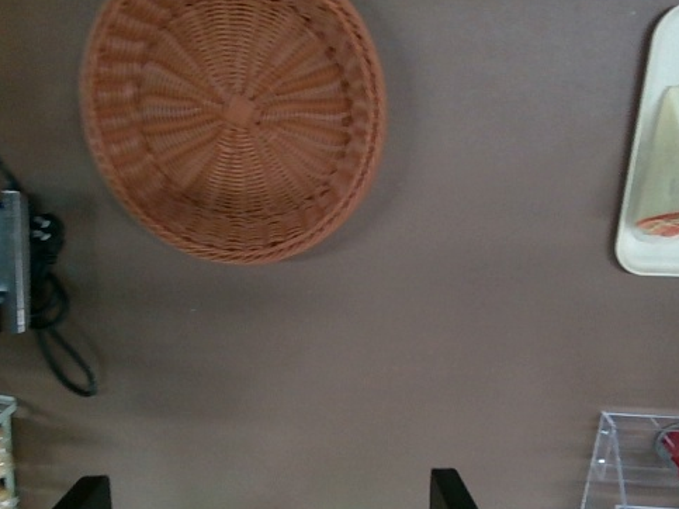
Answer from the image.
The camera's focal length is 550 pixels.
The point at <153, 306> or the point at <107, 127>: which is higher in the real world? point at <107, 127>
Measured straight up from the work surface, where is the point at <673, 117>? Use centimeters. 1.8
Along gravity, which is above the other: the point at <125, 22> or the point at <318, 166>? point at <125, 22>
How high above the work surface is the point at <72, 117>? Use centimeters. 0.0
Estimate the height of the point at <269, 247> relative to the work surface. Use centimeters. 5.0
